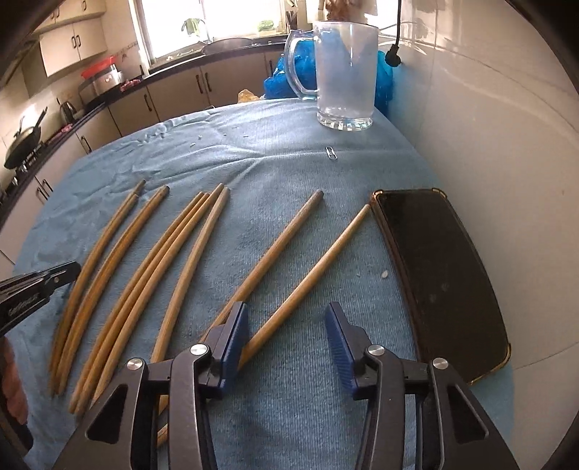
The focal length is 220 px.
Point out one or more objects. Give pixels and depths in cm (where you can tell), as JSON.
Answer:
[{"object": "clear glass mug", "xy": [344, 72]}, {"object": "paper clip", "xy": [332, 153], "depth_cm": 21.9}, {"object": "wok", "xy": [25, 146]}, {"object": "dark phone", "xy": [442, 275], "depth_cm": 12.4}, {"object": "chopsticks", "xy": [145, 275], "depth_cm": 14.5}, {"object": "blue towel", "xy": [275, 152], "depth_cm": 22.6}]

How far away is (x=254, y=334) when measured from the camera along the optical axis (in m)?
0.12

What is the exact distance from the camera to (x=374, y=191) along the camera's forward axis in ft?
0.56

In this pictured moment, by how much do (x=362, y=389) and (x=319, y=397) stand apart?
5.1 centimetres

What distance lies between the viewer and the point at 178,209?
0.19 m

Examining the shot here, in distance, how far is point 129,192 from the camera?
218 mm

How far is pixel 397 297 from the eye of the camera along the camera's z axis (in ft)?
0.42

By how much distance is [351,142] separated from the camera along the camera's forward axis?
0.23m

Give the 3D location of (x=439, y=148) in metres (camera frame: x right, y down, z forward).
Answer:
(0.277, -0.183, 0.298)

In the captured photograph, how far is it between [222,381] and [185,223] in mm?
143

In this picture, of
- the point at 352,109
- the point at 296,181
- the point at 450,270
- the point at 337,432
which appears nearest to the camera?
the point at 337,432

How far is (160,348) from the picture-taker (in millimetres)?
112

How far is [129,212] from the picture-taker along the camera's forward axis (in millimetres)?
196

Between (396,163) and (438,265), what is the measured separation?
5.18 inches

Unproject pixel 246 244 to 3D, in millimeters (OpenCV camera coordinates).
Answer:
(-28, -4, 160)

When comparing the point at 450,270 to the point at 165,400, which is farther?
the point at 450,270

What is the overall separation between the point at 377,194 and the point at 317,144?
0.10m

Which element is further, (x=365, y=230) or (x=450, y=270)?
(x=365, y=230)
